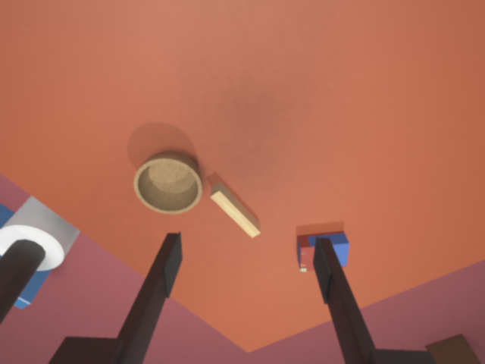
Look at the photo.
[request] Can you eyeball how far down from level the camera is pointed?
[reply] 56°
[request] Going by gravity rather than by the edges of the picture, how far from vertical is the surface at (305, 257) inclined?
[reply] 90°
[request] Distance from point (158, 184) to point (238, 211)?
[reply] 4.3 inches
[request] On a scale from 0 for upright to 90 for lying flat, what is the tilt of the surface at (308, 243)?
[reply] 2°
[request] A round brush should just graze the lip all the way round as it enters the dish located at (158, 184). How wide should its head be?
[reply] 2.8 inches
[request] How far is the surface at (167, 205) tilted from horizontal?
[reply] 83°
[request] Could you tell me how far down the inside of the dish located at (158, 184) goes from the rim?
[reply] 1.2 inches
